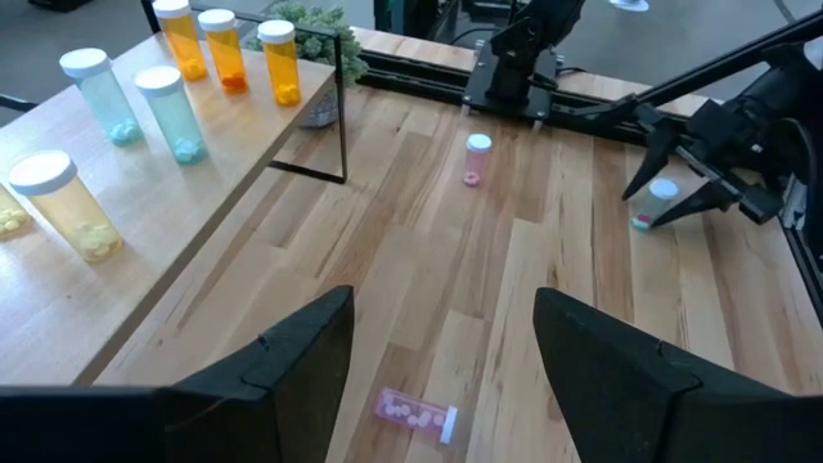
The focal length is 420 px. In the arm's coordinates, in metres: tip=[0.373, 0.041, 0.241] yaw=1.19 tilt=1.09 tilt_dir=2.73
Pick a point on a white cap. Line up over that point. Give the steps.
White cap: at (41, 174)
Spot straight below the gripper: below the picture
Gap right in the picture ≈ -0.187 m
Gap up in the picture ≈ 0.094 m
Picture right, in the arm's axes = (cos(yaw), sin(yaw)) = (cos(1.19), sin(1.19)) = (0.372, 0.928)
Picture up, in the arm's axes = (-sin(yaw), cos(yaw)) = (-0.928, 0.372)
Move = gap right · picture right + gap up · picture up = -0.187 · (0.372, 0.928) + 0.094 · (-0.928, 0.372) = (-0.157, -0.139) m
Goal = tip + move = (0.373, 0.041) + (-0.157, -0.139) = (0.216, -0.098) m
Distance to move = √((-0.157)² + (-0.139)²) = 0.210 m
Lined up to begin with (within 0.02 m)? 0.210 ≥ 0.02, so no
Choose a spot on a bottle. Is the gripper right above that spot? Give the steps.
Bottle: at (84, 63)
Spot straight below the gripper: below the picture
Gap right in the picture ≈ -0.221 m
Gap up in the picture ≈ 0.198 m
Picture right, in the arm's axes = (cos(yaw), sin(yaw)) = (cos(1.19), sin(1.19)) = (0.372, 0.928)
Picture up, in the arm's axes = (-sin(yaw), cos(yaw)) = (-0.928, 0.372)
Move = gap right · picture right + gap up · picture up = -0.221 · (0.372, 0.928) + 0.198 · (-0.928, 0.372) = (-0.266, -0.131) m
Goal = tip + move = (0.373, 0.041) + (-0.266, -0.131) = (0.107, -0.090) m
Distance to move = √((-0.266)² + (-0.131)²) = 0.297 m
Lined up (within 0.02 m)? 0.297 ≥ 0.02, so no
